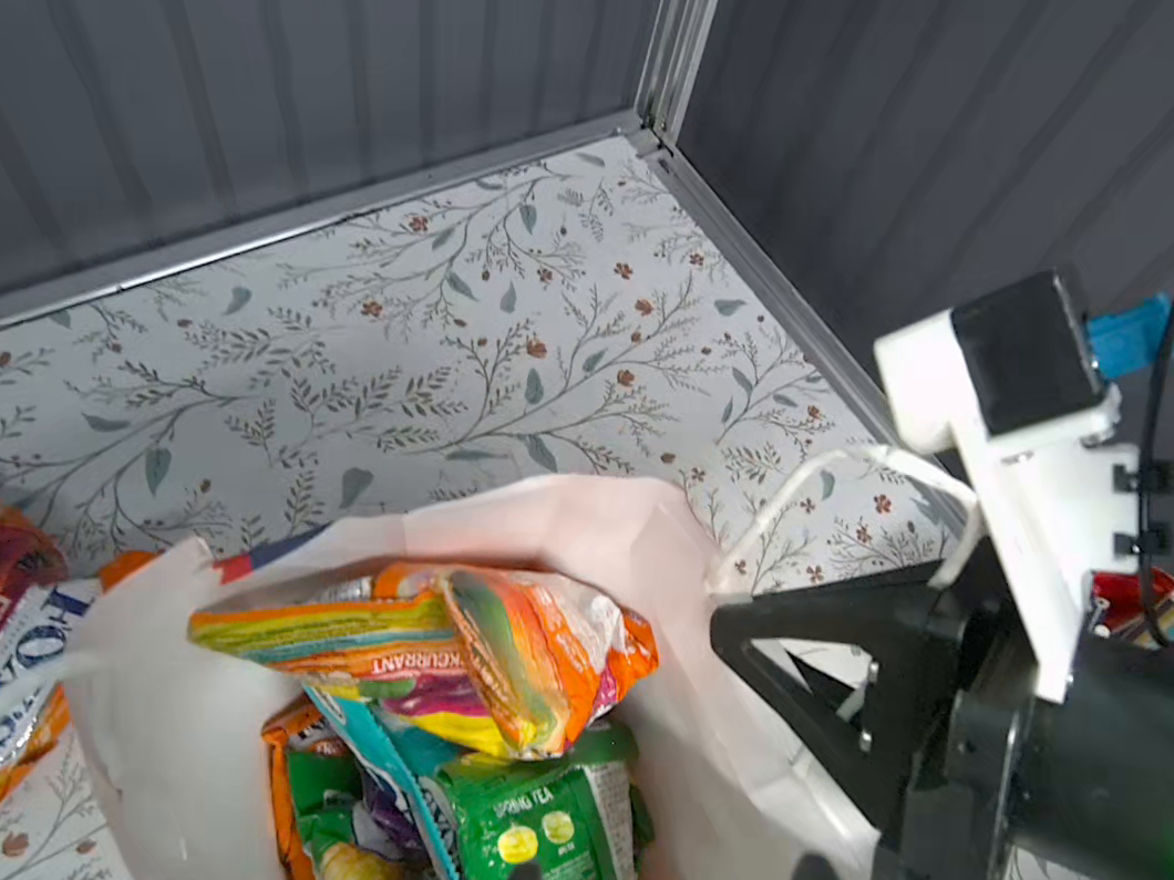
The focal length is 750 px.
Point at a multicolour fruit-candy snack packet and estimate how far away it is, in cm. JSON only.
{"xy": [492, 656], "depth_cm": 24.3}
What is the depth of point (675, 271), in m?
0.68
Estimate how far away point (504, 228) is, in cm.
64.8
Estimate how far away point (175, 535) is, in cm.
46.3
